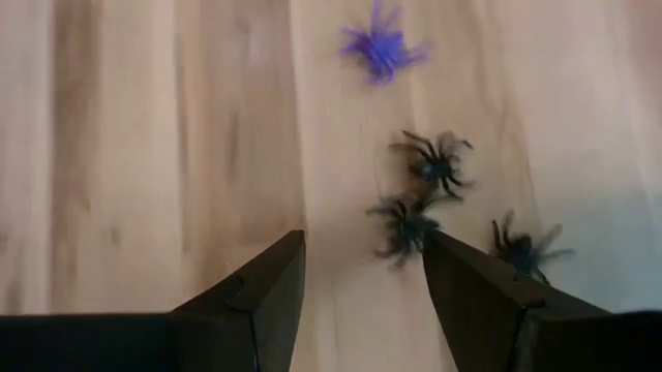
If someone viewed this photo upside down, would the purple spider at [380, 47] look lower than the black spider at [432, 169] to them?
Yes.
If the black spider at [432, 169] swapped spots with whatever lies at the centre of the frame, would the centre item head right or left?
Right.
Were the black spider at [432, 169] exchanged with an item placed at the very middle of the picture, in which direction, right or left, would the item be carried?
Right.
